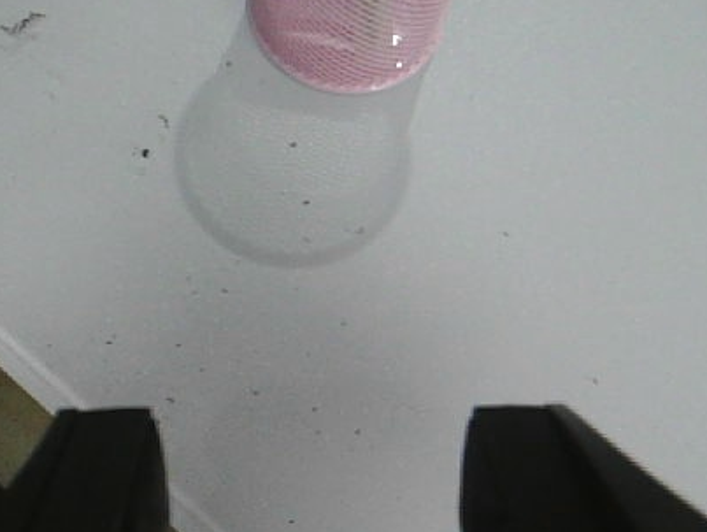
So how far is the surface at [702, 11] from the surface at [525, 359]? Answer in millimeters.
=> approx. 180mm
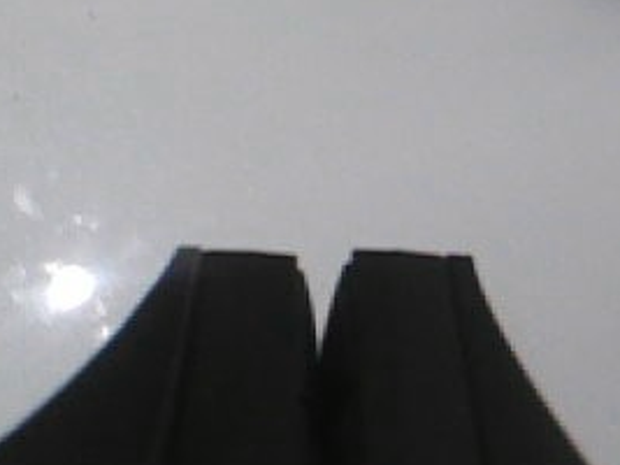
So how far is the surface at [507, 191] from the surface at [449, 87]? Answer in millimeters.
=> approx. 49mm
